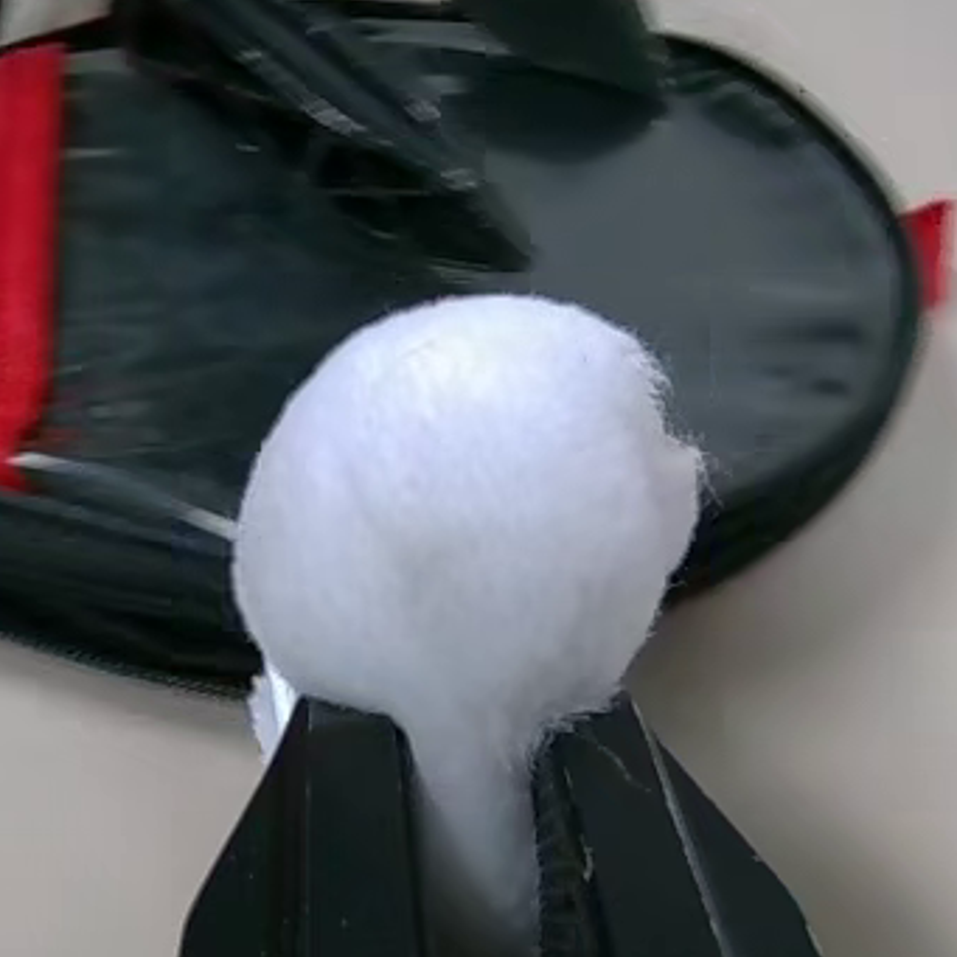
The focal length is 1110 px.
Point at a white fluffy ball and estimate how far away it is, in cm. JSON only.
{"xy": [464, 517], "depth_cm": 7.4}
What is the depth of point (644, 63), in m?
0.220
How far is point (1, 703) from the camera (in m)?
0.167
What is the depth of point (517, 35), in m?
0.219
